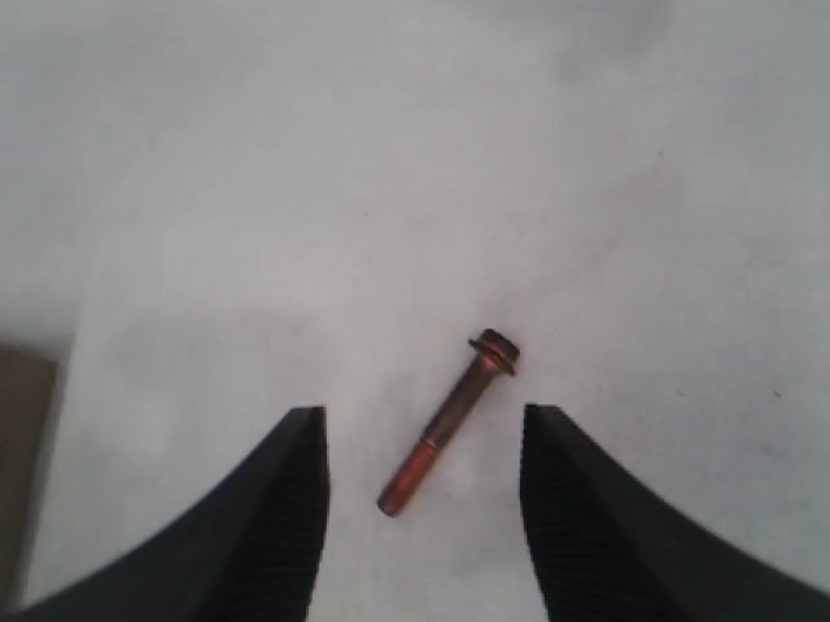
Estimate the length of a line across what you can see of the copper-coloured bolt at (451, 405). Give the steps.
Actual size ≈ 6.6 cm
Endpoints: (381, 491), (507, 338)
Apparent size = √((507 - 381)² + (491 - 338)²) = 198 px
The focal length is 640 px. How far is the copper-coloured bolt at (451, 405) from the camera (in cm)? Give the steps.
Depth = focal length · actual size / apparent size = 640 · 6.6 / 198 = 21.3 cm
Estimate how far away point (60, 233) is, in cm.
27.3
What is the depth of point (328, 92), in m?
0.270
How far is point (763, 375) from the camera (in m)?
0.207
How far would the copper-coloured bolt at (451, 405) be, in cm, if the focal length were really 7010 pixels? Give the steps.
Depth = focal length · actual size / apparent size = 7010 · 6.6 / 198 = 233.7 cm
